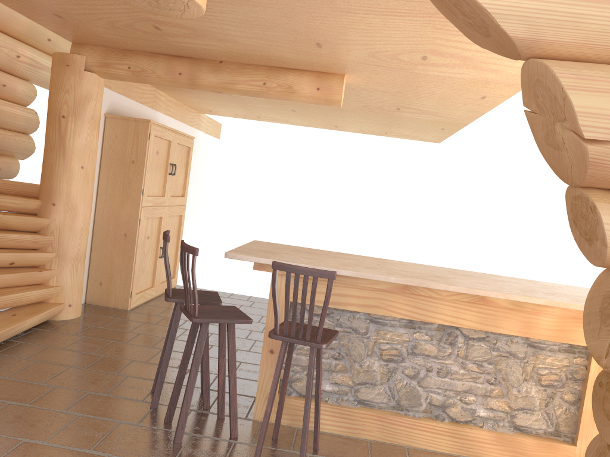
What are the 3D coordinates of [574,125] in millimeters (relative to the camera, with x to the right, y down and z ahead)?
(1069, -410, 2095)

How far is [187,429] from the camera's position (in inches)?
146

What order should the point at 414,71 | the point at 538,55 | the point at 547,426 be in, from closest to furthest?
the point at 538,55, the point at 547,426, the point at 414,71

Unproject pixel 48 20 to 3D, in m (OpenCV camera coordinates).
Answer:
(-2.39, -1.94, 4.93)

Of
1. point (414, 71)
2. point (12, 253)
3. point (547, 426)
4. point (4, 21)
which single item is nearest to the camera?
point (547, 426)

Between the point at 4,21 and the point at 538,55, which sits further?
the point at 4,21

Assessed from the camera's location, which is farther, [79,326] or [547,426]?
[79,326]

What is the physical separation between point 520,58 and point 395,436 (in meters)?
2.83

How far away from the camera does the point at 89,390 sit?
13.6ft

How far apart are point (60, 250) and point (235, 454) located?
3.48 metres

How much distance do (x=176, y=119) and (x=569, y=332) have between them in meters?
7.22

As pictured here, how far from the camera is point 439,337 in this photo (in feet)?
13.0

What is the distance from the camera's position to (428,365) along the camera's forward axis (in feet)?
13.0

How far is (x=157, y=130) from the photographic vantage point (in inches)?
266

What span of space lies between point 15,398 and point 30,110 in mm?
4527

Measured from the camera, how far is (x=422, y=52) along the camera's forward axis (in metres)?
4.34

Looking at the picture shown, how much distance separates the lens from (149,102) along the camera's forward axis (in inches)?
310

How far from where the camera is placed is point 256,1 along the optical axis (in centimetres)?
368

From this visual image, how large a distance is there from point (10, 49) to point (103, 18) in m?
2.49

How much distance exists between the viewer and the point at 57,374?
4374 mm

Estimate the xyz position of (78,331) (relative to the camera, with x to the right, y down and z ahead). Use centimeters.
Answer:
(-239, 108, 558)

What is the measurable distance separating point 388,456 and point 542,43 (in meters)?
2.86

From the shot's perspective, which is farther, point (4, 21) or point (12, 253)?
point (4, 21)
